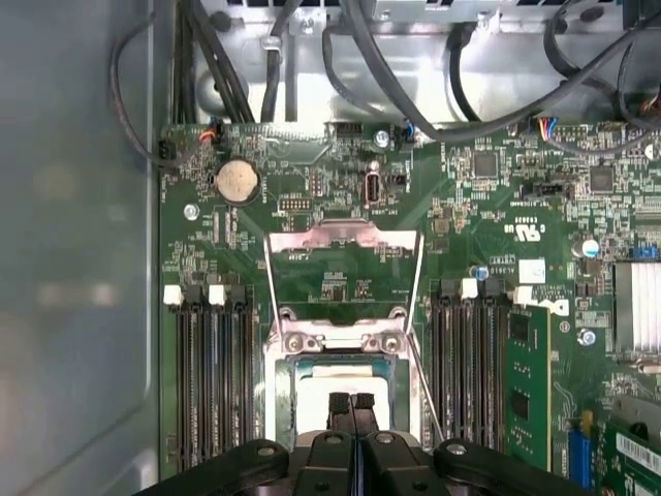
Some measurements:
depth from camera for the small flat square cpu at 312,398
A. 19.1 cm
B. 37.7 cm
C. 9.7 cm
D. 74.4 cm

A. 19.1 cm

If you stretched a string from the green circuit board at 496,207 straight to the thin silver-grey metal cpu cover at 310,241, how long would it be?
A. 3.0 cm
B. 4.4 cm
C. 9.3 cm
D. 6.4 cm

C. 9.3 cm

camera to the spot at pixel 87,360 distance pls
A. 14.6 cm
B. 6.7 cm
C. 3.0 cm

A. 14.6 cm

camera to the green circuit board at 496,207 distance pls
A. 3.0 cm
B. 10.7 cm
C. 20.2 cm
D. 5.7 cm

C. 20.2 cm

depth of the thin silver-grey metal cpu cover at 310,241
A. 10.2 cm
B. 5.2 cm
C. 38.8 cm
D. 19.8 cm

D. 19.8 cm

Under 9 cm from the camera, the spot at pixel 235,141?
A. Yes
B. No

B. No

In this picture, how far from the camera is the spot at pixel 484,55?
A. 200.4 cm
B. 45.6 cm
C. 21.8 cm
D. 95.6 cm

C. 21.8 cm

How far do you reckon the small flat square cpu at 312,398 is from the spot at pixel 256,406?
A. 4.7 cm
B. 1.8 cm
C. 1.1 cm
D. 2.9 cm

D. 2.9 cm

